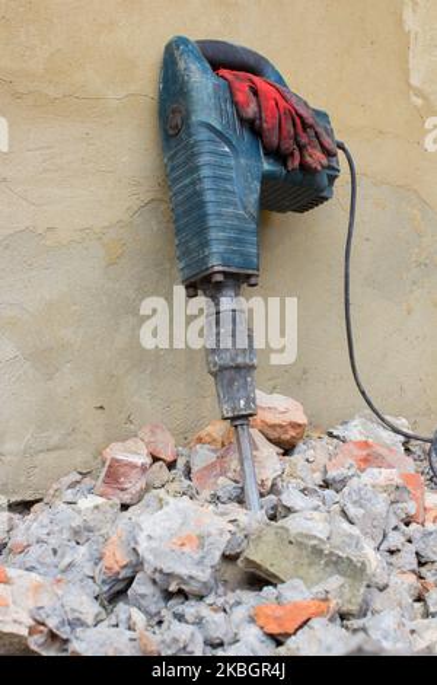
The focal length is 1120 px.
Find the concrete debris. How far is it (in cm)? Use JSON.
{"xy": [182, 547], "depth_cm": 143.9}
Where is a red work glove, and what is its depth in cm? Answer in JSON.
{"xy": [280, 120], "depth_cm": 179.8}
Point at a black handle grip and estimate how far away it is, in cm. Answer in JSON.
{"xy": [238, 59], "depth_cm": 188.2}
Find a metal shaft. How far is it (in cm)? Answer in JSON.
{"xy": [246, 464], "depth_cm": 167.6}
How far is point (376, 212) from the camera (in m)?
2.12
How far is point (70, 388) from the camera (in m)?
1.79
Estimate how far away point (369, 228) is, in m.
2.12
